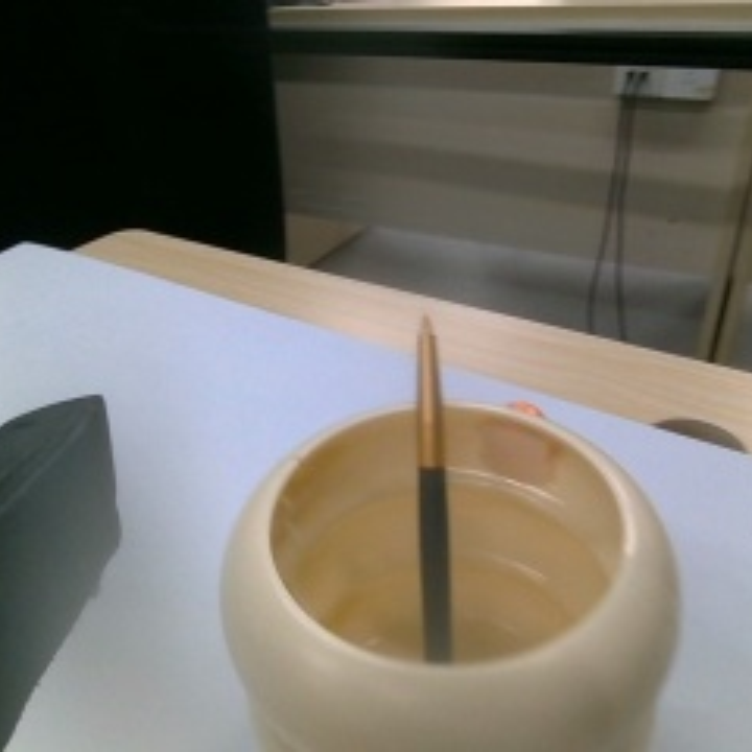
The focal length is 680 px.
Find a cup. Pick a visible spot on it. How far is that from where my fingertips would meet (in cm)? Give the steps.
Where the fingertips would meet: pixel (432, 413), depth ~ 11.2 cm
Cup: pixel (565, 581), depth ~ 19.2 cm
Ahead = object depth - fingertip depth = 19.2 - 11.2 = 8.0 cm
Right of the fingertips ~ 4.4 cm
Down from the fingertips ~ 5.2 cm
Straight-line distance = sqrt(ahead**2 + right**2 + down**2) = sqrt(8.0**2 + 4.4**2 + 5.2**2) = 10.5 cm
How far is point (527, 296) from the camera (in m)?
1.76
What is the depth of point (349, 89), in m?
1.55
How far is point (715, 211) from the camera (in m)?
1.29
